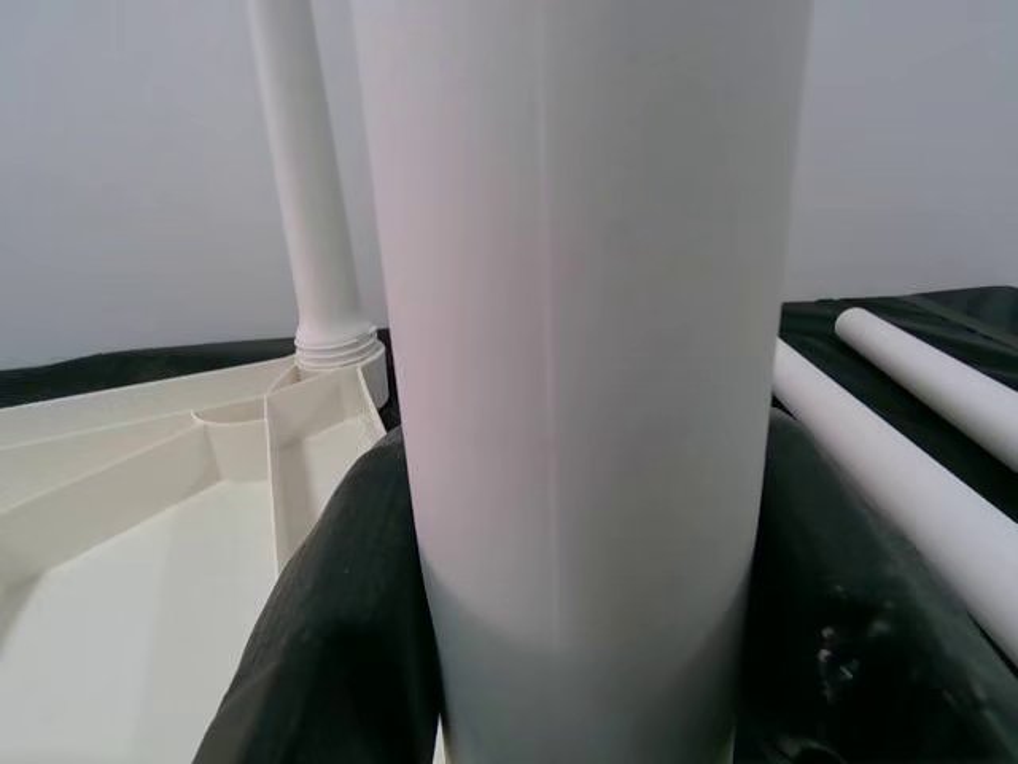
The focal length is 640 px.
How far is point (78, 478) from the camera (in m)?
0.262
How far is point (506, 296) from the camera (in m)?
0.052
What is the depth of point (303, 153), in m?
0.293
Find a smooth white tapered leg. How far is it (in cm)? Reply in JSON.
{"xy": [581, 158], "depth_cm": 5.0}
